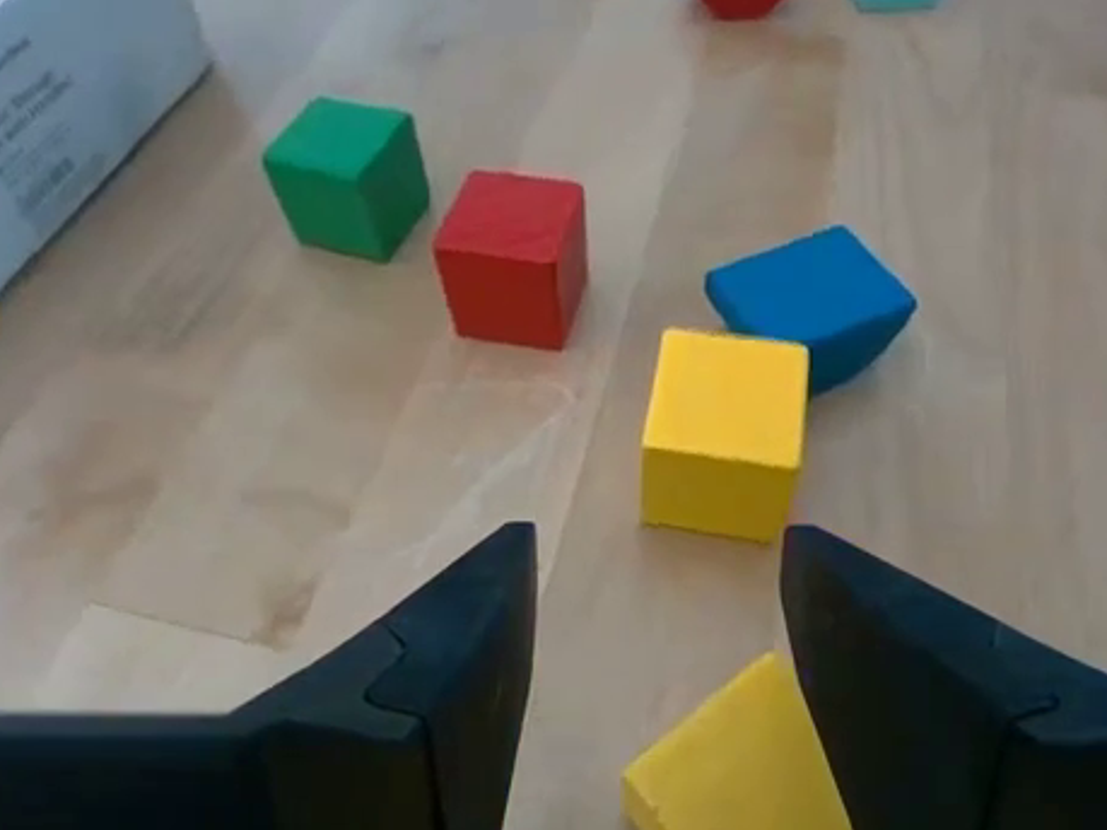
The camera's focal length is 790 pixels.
Taking the red cube at (512, 254) as reference, the yellow block at (748, 766) appears on the right side in the photo.
For the green cube at (350, 172) to get to the yellow cube at (727, 433), it must be dragged across the image to the right.
The yellow block at (748, 766) is the target; the vertical direction the blue block at (811, 297) needs to travel in the image is down.
Vertical direction in the photo, the yellow block at (748, 766) to the red cube at (512, 254): up.
Measured against the blue block at (811, 297), the red cube at (512, 254) falls to the left in the image.
